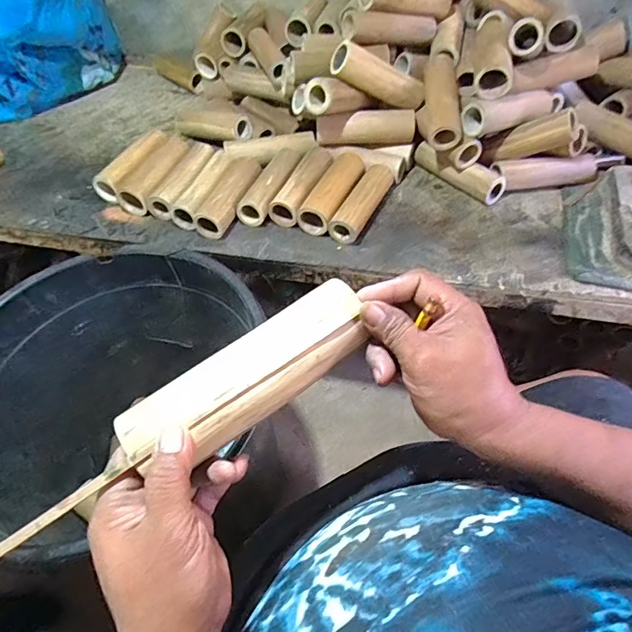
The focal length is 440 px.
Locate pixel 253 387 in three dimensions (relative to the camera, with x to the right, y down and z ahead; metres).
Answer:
(-0.040, 0.046, 0.285)

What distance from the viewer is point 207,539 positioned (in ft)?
0.82

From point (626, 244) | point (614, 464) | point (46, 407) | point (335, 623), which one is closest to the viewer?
point (335, 623)

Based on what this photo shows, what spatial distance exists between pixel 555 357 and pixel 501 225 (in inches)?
15.87

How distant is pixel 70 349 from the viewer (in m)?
0.84

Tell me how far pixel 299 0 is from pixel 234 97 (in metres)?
0.30

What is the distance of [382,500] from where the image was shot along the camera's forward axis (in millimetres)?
316

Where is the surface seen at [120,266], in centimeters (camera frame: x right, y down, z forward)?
(-34.3, -8.6, 77.5)

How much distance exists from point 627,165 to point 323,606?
0.92 m

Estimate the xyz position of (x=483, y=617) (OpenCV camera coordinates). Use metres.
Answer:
(0.086, 0.156, 0.228)

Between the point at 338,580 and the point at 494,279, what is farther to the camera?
the point at 494,279

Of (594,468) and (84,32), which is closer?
(594,468)

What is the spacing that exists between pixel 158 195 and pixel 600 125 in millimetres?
817

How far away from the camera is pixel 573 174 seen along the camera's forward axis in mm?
795

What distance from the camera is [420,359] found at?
0.28m

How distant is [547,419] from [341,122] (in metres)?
0.68

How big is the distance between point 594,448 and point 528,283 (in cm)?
42.8

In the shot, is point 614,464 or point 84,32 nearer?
point 614,464

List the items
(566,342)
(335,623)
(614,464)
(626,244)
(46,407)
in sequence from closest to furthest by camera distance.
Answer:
(335,623)
(614,464)
(626,244)
(46,407)
(566,342)

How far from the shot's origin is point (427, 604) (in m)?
0.24

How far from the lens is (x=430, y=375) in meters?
0.28

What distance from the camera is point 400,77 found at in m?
0.77

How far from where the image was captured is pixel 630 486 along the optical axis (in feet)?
0.90
